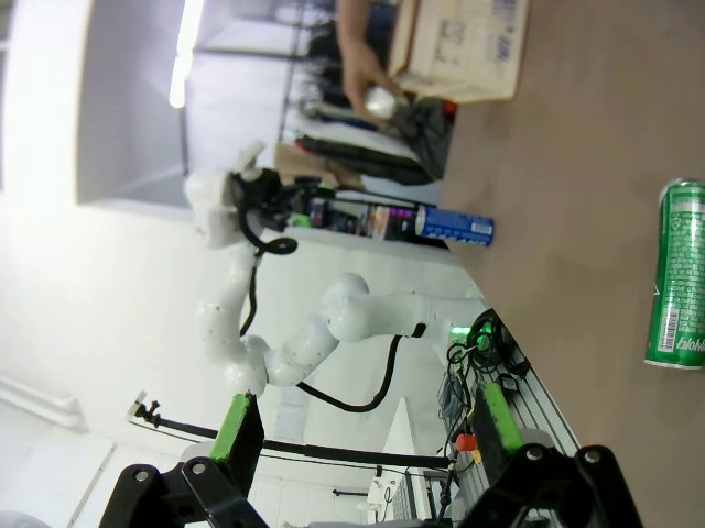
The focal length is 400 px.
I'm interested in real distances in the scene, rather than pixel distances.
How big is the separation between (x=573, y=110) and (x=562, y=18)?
0.17 m

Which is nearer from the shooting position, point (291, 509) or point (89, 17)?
point (89, 17)

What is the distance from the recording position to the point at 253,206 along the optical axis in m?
0.76

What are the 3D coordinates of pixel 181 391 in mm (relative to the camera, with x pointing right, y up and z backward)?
(-861, -599, -1868)

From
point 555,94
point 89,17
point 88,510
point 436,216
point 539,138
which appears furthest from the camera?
point 88,510

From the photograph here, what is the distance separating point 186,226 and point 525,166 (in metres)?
1.44

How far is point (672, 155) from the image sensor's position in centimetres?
27.1

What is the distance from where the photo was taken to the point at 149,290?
5.652 ft

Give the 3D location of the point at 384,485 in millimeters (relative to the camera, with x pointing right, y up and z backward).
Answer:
(94, -619, -1067)

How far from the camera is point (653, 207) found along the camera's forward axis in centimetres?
29.6

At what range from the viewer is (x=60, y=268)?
171.3 cm

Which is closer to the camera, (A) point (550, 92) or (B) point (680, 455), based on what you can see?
(B) point (680, 455)

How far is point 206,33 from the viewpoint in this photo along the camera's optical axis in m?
1.81

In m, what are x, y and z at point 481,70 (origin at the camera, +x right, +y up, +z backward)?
(0.222, 0.345, -0.616)

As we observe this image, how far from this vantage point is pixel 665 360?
208 millimetres

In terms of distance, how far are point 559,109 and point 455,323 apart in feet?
1.75

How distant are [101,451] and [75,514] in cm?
49.9

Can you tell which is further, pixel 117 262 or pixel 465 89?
pixel 117 262

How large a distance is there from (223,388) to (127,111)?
5.142 ft

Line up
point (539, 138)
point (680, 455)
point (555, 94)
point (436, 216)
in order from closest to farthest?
point (680, 455)
point (555, 94)
point (539, 138)
point (436, 216)

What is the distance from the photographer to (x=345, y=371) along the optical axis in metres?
1.72

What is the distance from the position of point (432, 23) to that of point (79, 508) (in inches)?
105.09

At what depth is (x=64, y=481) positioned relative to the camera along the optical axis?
177.8 cm
